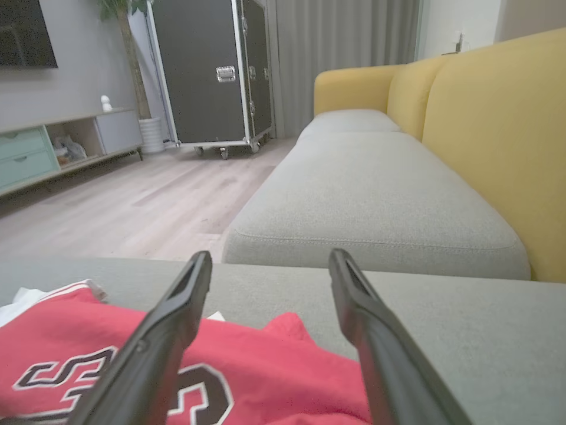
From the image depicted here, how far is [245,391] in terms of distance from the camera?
0.182 meters

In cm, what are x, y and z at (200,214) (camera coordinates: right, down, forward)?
(-44.2, 1.1, 153.8)

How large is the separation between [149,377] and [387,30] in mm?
3721

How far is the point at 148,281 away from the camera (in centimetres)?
36.6

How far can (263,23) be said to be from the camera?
9.694 feet

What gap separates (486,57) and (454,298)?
873 mm

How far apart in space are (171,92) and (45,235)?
1.629 meters

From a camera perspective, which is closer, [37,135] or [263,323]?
[263,323]

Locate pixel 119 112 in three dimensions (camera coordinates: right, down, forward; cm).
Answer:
(-146.0, -89.3, 256.7)

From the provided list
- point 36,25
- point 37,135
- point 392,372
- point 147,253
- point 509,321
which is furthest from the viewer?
point 36,25

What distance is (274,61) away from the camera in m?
3.359

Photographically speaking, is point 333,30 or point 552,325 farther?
point 333,30

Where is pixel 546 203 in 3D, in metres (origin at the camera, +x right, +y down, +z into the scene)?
(0.450, -0.015, 0.508)

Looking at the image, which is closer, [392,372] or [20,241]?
[392,372]

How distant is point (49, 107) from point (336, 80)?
237.2cm

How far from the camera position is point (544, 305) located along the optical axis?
0.307 m

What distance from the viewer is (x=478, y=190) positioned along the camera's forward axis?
765 mm

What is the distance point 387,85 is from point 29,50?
2717 millimetres

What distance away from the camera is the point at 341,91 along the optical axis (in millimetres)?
2545

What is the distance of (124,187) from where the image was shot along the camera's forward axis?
2.093m

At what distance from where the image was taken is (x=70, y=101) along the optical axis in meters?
2.471

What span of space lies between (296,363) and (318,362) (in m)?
0.016

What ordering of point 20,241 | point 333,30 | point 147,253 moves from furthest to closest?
point 333,30 → point 20,241 → point 147,253
